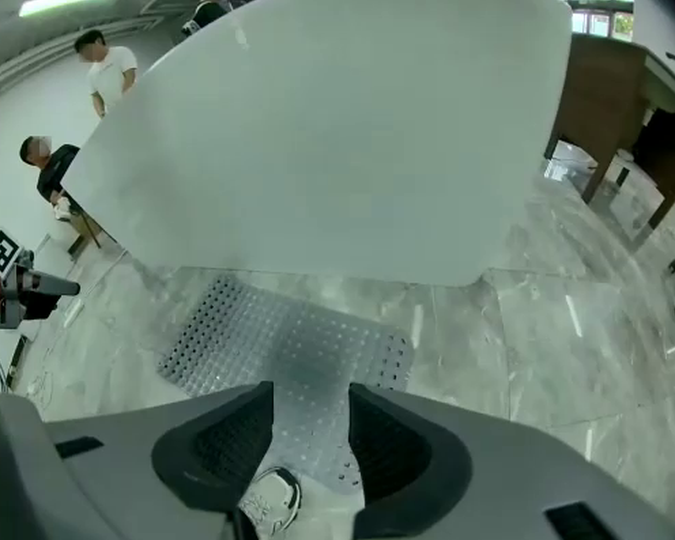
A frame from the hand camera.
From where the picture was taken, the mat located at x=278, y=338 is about 473 millimetres away.
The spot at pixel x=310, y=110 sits 244 millimetres from the camera.
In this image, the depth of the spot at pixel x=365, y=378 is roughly 393 millimetres.
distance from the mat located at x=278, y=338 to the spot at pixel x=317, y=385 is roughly 153 millimetres
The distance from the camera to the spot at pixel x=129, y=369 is 452 millimetres.
